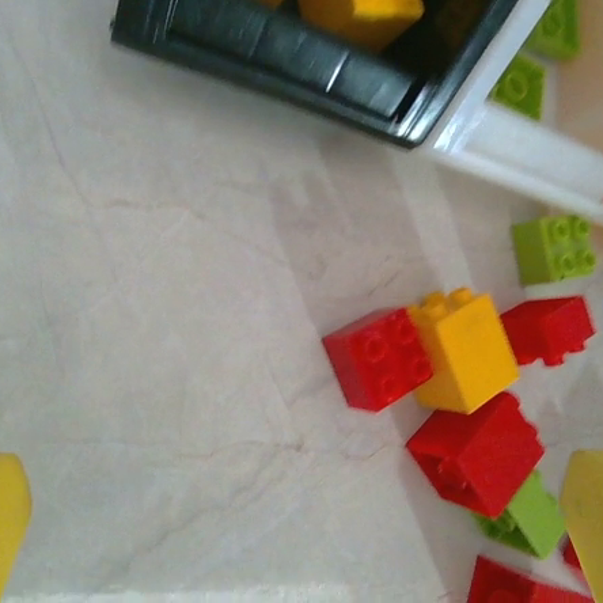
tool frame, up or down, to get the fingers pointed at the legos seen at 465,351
Shift down.
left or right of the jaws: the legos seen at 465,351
Pretty sure it's right.
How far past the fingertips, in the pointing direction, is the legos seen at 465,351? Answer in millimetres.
Still 107 mm.
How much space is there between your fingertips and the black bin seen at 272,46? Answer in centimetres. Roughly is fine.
Roughly 14 cm.
